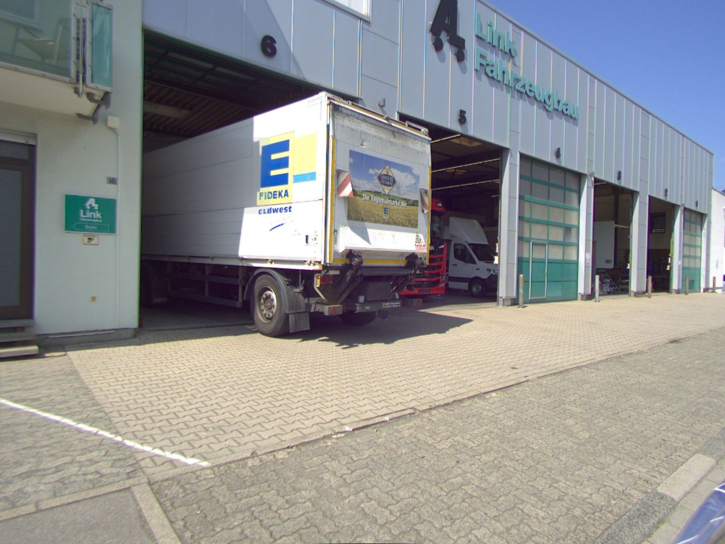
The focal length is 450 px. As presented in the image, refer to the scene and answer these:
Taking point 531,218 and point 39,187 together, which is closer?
point 39,187

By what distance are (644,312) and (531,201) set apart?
188 inches

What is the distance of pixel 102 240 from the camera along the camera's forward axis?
6729 millimetres

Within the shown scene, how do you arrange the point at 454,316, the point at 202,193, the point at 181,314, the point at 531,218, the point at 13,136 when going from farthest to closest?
1. the point at 531,218
2. the point at 454,316
3. the point at 181,314
4. the point at 202,193
5. the point at 13,136

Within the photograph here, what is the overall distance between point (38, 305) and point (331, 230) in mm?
4164

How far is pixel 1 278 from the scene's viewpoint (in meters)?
6.13

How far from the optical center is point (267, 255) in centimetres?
745

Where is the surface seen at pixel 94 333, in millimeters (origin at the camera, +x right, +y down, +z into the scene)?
(-3953, 870, 6694)

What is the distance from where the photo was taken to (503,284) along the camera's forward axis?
45.6 feet

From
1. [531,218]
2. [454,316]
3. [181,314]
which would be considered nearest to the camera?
[181,314]

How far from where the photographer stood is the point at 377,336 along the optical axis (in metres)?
7.87

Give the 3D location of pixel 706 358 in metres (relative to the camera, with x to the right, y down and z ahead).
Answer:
(5.71, 1.38, 7.41)

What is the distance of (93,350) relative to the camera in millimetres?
6157

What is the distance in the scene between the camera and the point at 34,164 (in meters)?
6.31

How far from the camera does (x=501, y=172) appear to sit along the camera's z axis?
14027 mm

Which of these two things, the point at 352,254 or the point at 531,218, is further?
the point at 531,218

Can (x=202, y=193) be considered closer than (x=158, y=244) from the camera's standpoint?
Yes

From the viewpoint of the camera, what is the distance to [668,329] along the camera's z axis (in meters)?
10.4

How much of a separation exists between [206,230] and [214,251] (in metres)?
0.48

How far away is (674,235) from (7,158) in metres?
28.7

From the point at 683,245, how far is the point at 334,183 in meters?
25.3

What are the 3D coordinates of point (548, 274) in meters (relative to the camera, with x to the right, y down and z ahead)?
(6.52, 0.08, 15.75)

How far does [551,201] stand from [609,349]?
9303 mm
